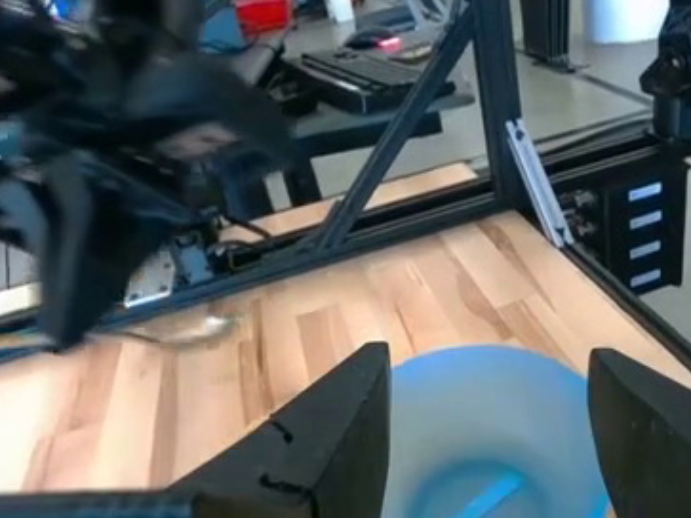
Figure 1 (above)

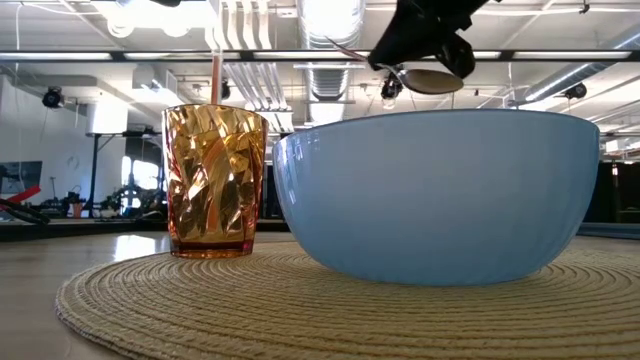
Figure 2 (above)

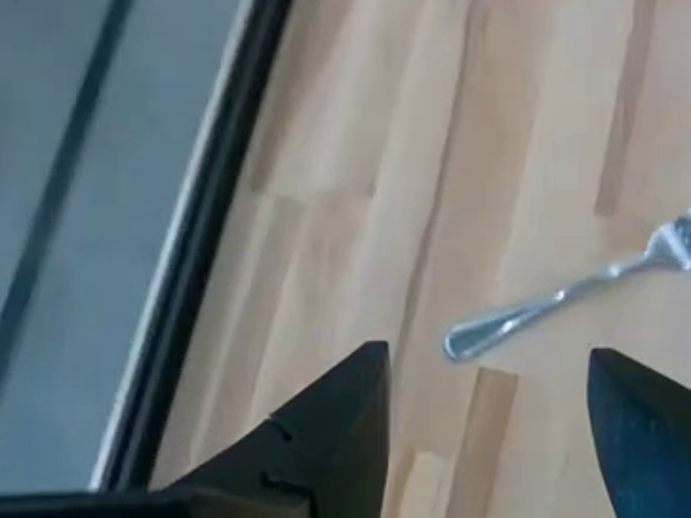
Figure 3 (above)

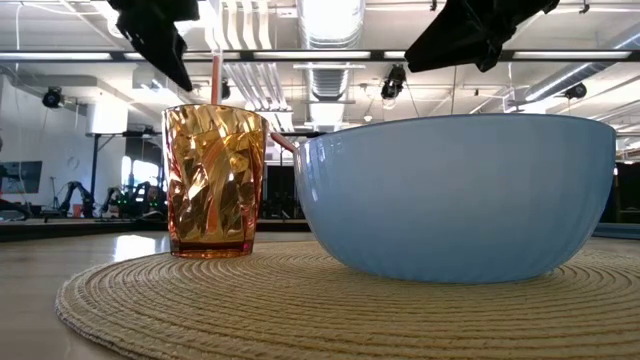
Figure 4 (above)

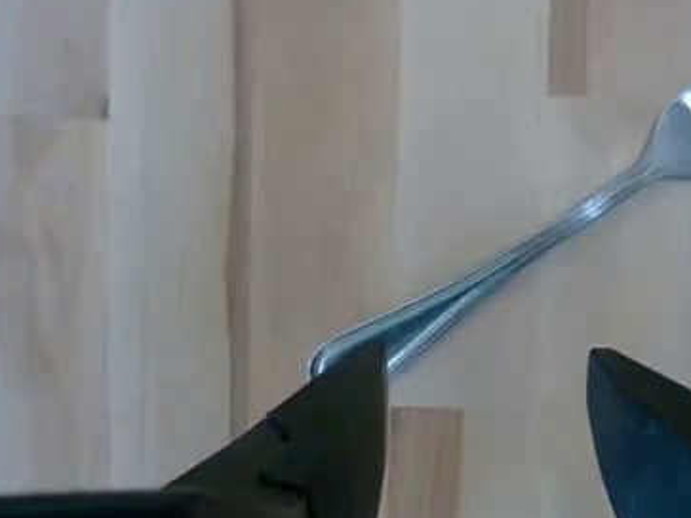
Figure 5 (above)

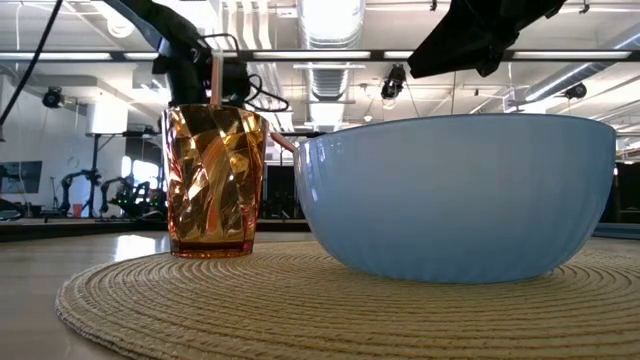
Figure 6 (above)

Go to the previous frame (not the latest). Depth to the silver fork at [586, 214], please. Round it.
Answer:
about 7 inches
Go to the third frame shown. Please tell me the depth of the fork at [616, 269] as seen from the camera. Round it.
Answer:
about 12 inches
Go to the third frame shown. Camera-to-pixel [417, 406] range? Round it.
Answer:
about 13 inches
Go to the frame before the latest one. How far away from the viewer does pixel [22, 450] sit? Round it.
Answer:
about 8 inches
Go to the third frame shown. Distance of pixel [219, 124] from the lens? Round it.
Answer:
about 17 inches
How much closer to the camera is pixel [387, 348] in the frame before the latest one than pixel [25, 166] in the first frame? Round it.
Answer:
4 inches
